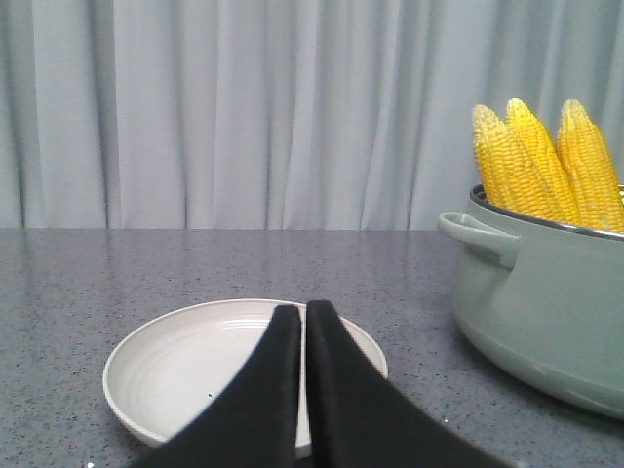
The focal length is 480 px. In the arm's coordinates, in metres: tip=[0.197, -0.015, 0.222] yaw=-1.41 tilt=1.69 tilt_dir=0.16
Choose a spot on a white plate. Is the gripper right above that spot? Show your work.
White plate: at (186, 362)
Where the gripper would land: below the picture
Gap right in the picture ~ -0.079 m
Gap up in the picture ~ 0.226 m
Picture right, in the arm's axes = (cos(yaw), sin(yaw)) = (cos(-1.41), sin(-1.41)) = (0.160, -0.987)
Picture up, in the arm's axes = (-sin(yaw), cos(yaw)) = (0.987, 0.160)
Move = gap right * picture right + gap up * picture up = -0.079 * (0.160, -0.987) + 0.226 * (0.987, 0.160) = (0.210, 0.114) m
Goal = tip + move = (0.197, -0.015) + (0.210, 0.114) = (0.407, 0.099) m
Distance to move = sqrt(0.210**2 + 0.114**2) = 0.239 m
Lined up (within 0.02 m)? 0.239 >= 0.02, so no
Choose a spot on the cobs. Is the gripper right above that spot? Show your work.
Cobs: at (546, 161)
Where the gripper would land: below the picture
Gap right in the picture ~ 0.231 m
Gap up in the picture ~ 0.333 m
Picture right, in the arm's axes = (cos(yaw), sin(yaw)) = (cos(-1.41), sin(-1.41)) = (0.160, -0.987)
Picture up, in the arm's axes = (-sin(yaw), cos(yaw)) = (0.987, 0.160)
Move = gap right * picture right + gap up * picture up = 0.231 * (0.160, -0.987) + 0.333 * (0.987, 0.160) = (0.366, -0.175) m
Goal = tip + move = (0.197, -0.015) + (0.366, -0.175) = (0.563, -0.190) m
Distance to move = sqrt(0.366**2 + (-0.175)**2) = 0.406 m
Lined up (within 0.02 m)? 0.406 >= 0.02, so no
